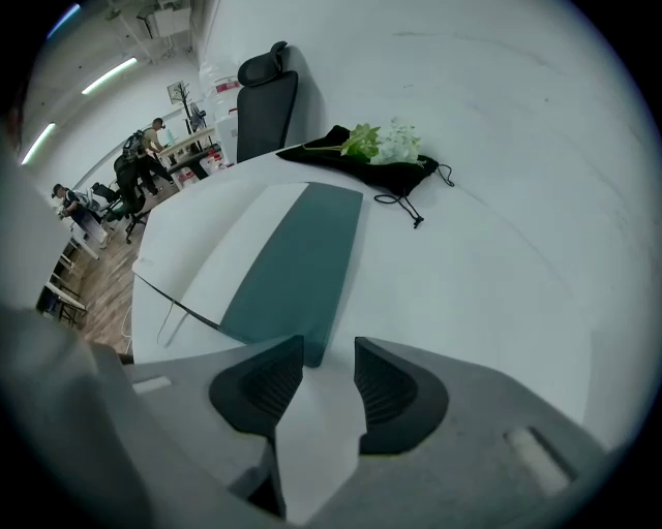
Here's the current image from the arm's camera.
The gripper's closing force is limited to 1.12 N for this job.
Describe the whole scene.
A gripper with two dark ridged fingers reaches over a white tabletop, where a flat white and dark teal item lies near a black drawstring pouch with green and white flowers on it. A black office chair stands behind the table. On the left, people can be seen in a room with a wood-look floor and long ceiling lights.
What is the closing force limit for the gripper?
1.12 N
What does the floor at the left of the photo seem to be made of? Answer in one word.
Wood
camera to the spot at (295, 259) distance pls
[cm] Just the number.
15.0
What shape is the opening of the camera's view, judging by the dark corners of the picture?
Roughly round
